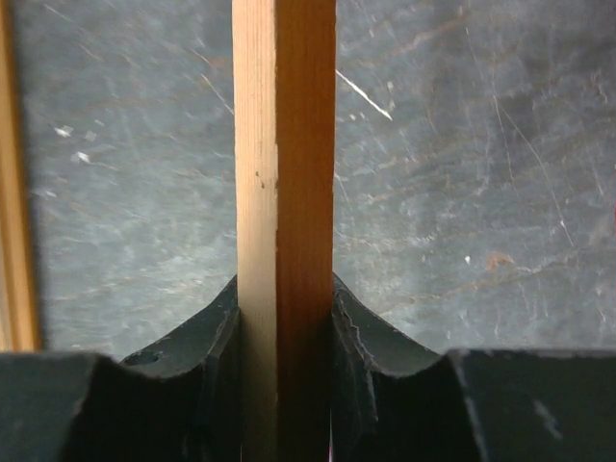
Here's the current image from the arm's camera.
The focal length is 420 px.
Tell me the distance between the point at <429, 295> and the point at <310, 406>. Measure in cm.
23.8
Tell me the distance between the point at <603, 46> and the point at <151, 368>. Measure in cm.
35.9
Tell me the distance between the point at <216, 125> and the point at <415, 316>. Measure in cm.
21.4
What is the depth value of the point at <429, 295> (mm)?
327
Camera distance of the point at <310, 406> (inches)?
4.3
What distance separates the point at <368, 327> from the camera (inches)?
3.6
